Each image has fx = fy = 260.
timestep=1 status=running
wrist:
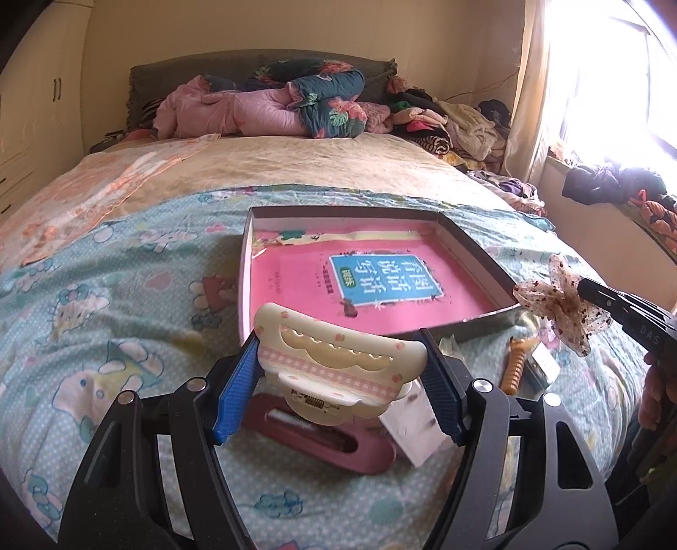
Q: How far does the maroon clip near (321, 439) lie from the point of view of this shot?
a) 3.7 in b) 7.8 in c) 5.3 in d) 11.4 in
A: c)
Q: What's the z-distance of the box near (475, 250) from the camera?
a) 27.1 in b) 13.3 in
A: b)
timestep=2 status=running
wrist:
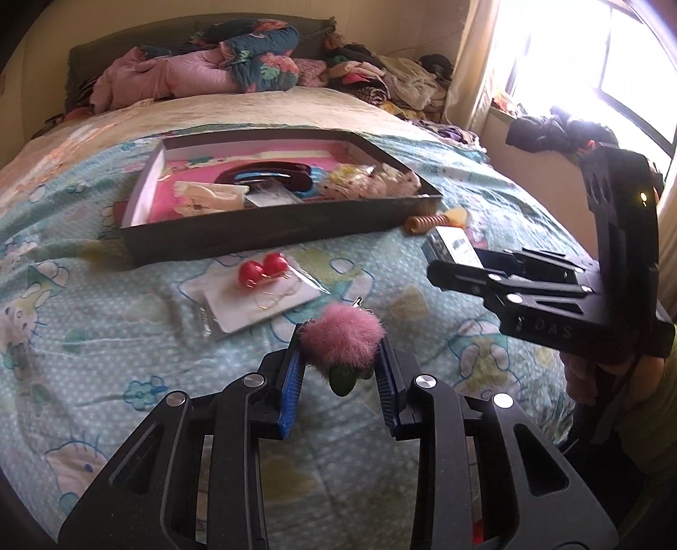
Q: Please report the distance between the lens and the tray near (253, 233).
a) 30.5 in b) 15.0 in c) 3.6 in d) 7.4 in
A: d)
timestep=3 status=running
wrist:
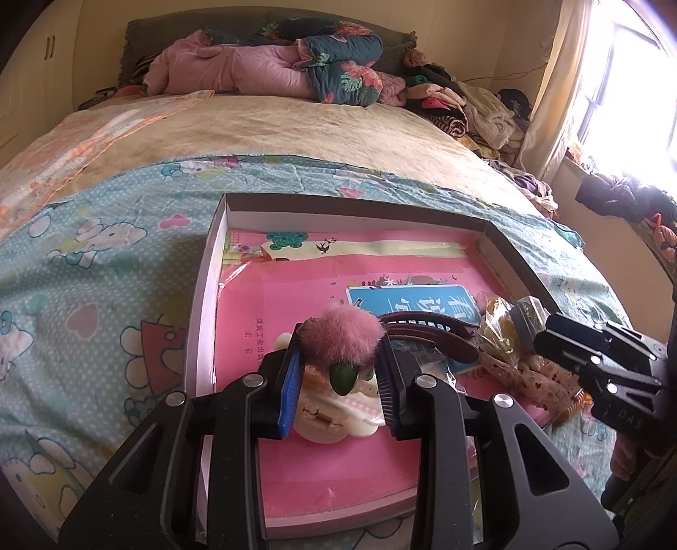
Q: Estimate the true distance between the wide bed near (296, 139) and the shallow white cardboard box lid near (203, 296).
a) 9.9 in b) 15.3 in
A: b)
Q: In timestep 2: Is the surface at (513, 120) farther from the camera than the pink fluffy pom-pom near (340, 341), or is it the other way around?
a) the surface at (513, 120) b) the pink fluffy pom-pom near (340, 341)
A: a)
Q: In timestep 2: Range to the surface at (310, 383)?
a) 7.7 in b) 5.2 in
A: b)
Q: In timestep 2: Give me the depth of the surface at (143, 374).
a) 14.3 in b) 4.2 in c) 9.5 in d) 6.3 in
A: b)
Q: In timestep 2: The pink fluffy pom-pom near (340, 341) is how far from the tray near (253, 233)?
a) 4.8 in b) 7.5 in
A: a)
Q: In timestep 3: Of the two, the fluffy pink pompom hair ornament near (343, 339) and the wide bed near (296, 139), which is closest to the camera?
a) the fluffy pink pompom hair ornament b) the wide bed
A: a)
